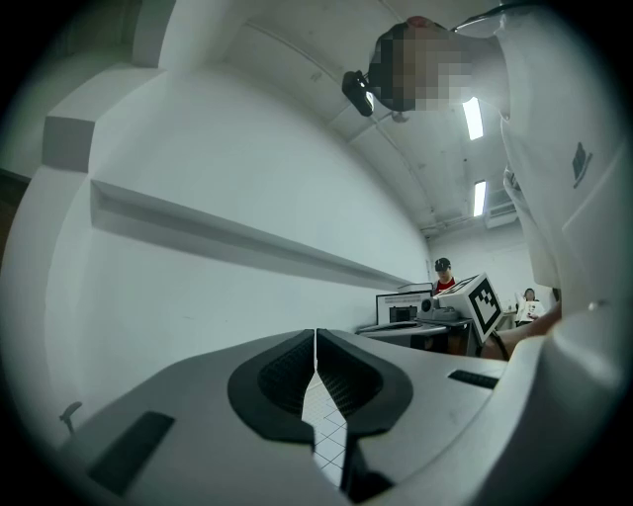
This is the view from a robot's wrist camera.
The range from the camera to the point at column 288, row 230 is 0.766 metres.
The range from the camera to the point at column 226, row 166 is 0.595 metres.
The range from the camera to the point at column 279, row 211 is 0.755 metres.
